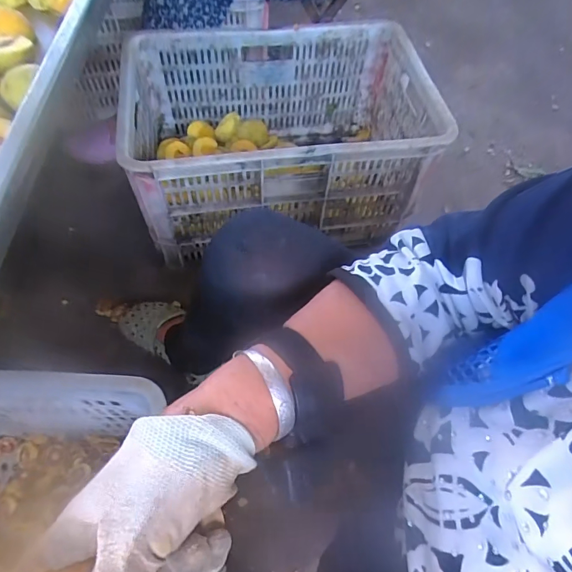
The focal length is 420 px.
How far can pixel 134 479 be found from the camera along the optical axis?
0.19 meters

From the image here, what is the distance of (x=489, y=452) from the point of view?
0.23m

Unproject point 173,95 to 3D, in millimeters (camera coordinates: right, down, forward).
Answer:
(-230, -389, 848)

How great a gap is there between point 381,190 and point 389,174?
0.03 m

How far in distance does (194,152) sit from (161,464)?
0.71 metres

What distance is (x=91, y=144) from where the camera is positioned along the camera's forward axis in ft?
2.99

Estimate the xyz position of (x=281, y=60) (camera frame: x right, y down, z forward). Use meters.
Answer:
(-0.009, -0.426, 0.782)

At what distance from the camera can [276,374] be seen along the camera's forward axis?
242 mm

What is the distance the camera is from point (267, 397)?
0.24m

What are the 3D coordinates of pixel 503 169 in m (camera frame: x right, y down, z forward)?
(0.529, -0.284, 1.010)

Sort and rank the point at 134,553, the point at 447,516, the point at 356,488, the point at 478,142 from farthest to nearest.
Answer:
the point at 478,142 > the point at 356,488 > the point at 447,516 > the point at 134,553

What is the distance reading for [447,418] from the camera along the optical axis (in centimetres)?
25.4

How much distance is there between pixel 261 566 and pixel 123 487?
0.50m

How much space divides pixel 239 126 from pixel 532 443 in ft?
2.62

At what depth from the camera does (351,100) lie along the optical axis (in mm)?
889

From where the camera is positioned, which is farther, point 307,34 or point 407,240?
point 307,34

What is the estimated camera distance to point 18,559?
1.781ft

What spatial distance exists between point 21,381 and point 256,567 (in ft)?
1.34

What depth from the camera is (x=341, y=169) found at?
0.66 m

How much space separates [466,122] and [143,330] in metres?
0.90

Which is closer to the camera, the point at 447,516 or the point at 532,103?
the point at 447,516

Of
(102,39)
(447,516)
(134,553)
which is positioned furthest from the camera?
(102,39)

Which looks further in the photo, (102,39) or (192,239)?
(102,39)
